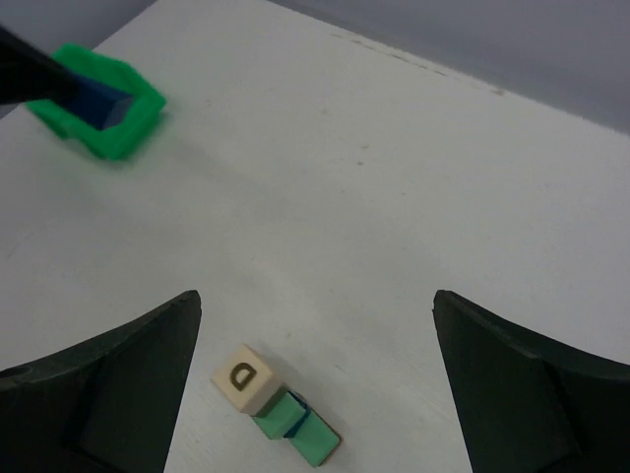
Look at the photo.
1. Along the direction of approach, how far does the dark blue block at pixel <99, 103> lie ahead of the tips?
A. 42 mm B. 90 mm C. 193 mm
C
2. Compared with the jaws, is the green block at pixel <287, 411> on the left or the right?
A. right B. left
B
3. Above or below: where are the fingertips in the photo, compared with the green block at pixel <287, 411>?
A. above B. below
A
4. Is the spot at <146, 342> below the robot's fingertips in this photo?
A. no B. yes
B
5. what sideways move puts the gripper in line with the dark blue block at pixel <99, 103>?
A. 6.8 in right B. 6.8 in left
B
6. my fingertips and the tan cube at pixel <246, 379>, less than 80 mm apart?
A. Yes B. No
B
